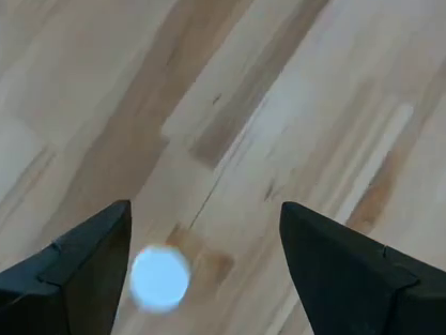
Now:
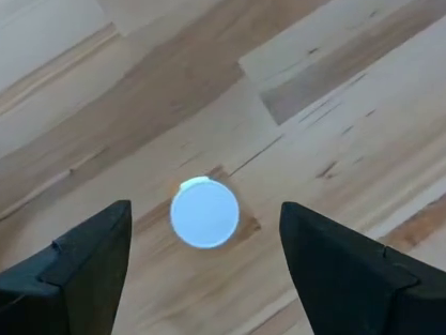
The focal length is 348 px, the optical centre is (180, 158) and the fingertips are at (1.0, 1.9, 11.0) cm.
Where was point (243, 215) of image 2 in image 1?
[212, 260]
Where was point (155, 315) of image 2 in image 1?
out of view
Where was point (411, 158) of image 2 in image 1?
[337, 152]
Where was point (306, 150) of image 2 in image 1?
[245, 181]
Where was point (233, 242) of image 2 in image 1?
[214, 286]
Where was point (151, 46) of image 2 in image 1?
[84, 151]
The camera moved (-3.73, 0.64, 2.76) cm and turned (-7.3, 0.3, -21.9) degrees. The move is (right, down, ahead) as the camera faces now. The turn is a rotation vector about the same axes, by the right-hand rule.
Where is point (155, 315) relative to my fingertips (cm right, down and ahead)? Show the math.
Same point in image 1: out of view, so can't triangulate
Depth by eye: about 20.5 cm
Right of the camera = (x - centre x) * depth / focal length = (155 - 180) * 20.5 / 348 = -1.5 cm
Down from the camera = (y - centre y) * depth / focal length = (315 - 158) * 20.5 / 348 = 9.2 cm
Offset = (right, down, depth) - fingertips = (-1.5, 9.2, 20.5) - (1.0, 1.9, 11.0) = (-2.5, 7.3, 9.5) cm
Between the fingers? no
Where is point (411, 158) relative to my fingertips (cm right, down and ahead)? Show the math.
Same point in image 1: (337, 152)
Lens distortion: small
Corrected for the turn = (337, 152) rotated by (7.3, -0.3, 21.9) degrees = (334, 167)
Shift in x = 334 - 411 = -77 px
Pixels from centre = 334 - 180 = 154 px
Depth = (focal length * move right - pixels from centre * move ahead) / shift = (348 * (-3.73) - 154 * 2.76) / (-77) = (-1298.04 - 425.04) / (-77) = -1723.08 / (-77) = 22.4 cm
Right of the camera: about 15.1 cm
Down from the camera: about 0.1 cm
Offset = (right, down, depth) - fingertips = (15.1, 0.1, 22.4) - (1.0, 1.9, 11.0) = (14.1, -1.8, 11.4) cm
Between the fingers? no
